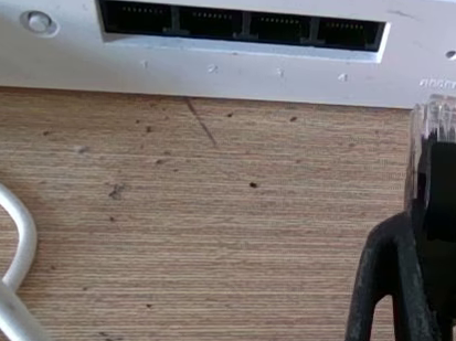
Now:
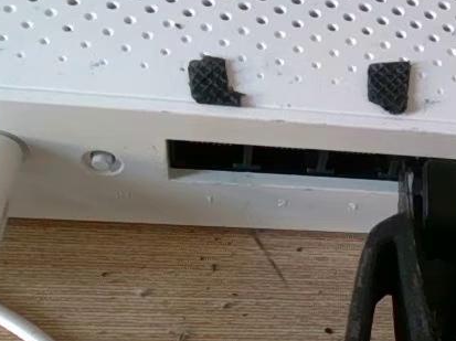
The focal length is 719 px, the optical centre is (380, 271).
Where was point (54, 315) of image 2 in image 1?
[0, 167]
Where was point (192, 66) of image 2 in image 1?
out of view
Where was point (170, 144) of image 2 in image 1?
[100, 4]
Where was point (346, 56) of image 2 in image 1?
out of view
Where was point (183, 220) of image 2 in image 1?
[121, 87]
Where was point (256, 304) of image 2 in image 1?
[188, 161]
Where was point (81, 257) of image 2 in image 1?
[25, 119]
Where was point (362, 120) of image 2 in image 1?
out of view
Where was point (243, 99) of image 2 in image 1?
out of view
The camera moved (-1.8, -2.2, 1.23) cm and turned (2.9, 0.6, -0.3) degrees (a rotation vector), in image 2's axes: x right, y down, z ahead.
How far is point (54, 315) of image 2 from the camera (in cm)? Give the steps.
In image 1: (0, 167)
Lens distortion: small
Corrected for the turn = (0, 167) rotated by (-2.9, -0.6, 0.3) degrees = (-7, 201)
Disparity in y = 201 − 315 = -114 px
Pixels from centre = 201 − 271 = -70 px
Depth = (focal length × move down − pixels from centre × move ahead) / disparity = (719 × (-2.2) − (-70) × 1.23) / (-114) = (-1581.8 − (-86.1)) / (-114) = -1495.7 / (-114) = 13.1 cm
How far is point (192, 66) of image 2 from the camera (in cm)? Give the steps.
In image 1: out of view, so can't triangulate
Estimated depth ≈ 12.0 cm
